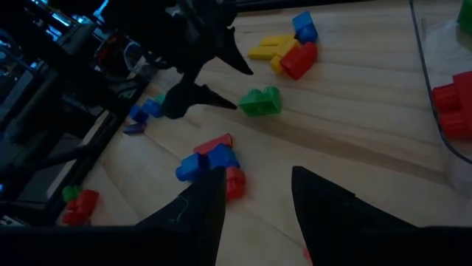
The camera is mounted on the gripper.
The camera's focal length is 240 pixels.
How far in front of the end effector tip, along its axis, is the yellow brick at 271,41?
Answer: 404 mm in the pointing direction.
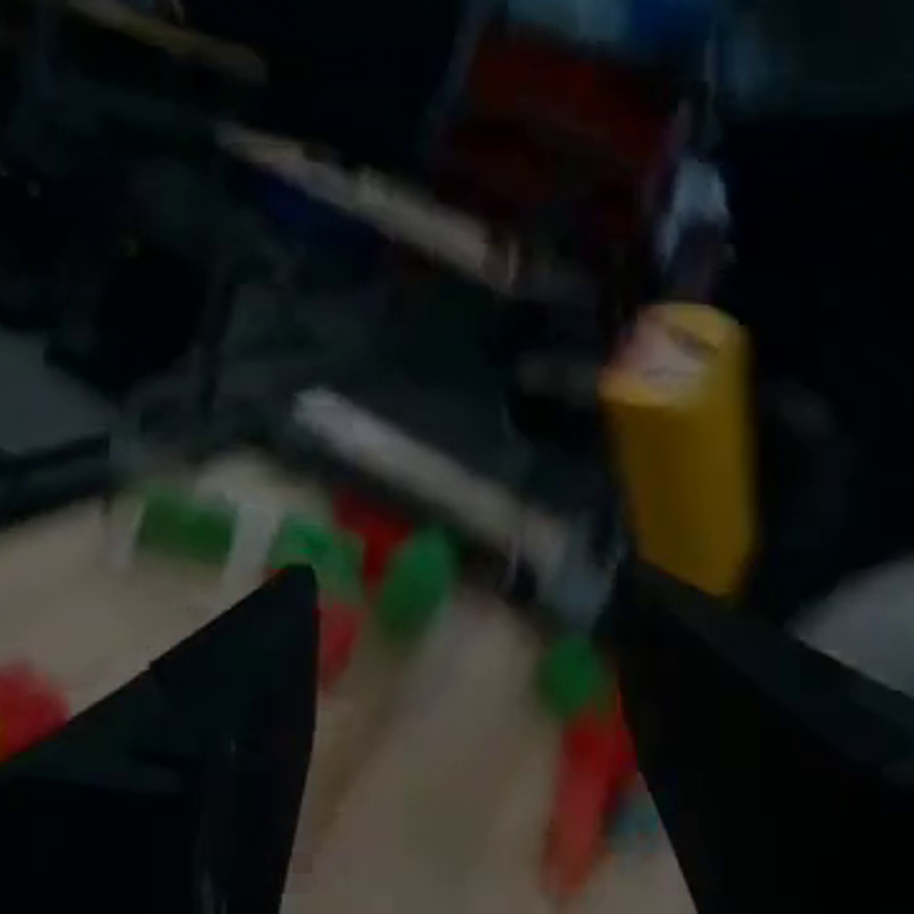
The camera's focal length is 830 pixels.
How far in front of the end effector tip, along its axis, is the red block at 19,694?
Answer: 216 mm in the pointing direction.
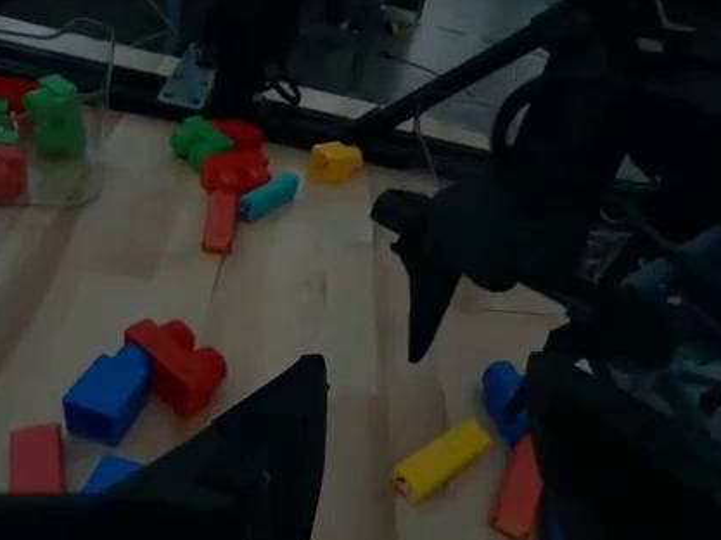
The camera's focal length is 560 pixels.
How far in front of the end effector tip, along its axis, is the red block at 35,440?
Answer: 161 mm in the pointing direction.
